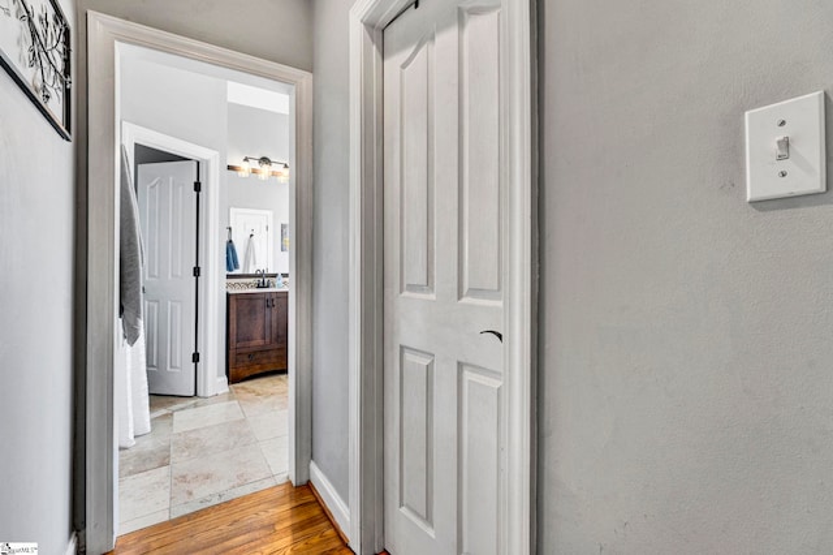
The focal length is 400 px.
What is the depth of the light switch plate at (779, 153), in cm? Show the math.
Edges: (785, 100), (784, 198)
Real span: about 12.4 cm
Span in pixels = sqrt((785 - 784)^2 + (198 - 100)^2) = 98 px
Distance = focal length * real span / span in pixels = 400 * 12.4 / 98 = 50.6 cm
